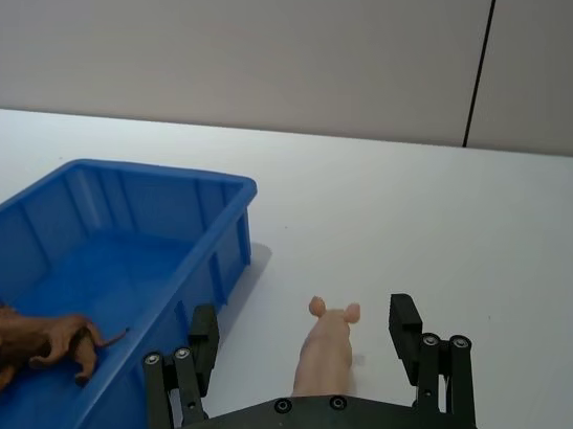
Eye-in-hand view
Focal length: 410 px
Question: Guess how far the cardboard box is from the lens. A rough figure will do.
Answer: No cardboard box visible.

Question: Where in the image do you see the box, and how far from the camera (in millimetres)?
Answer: <221, 238>, 274mm

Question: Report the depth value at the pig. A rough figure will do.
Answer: 216mm.

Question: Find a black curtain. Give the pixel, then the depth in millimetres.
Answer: Black curtain not visible.

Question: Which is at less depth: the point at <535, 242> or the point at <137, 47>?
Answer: The point at <535, 242>.

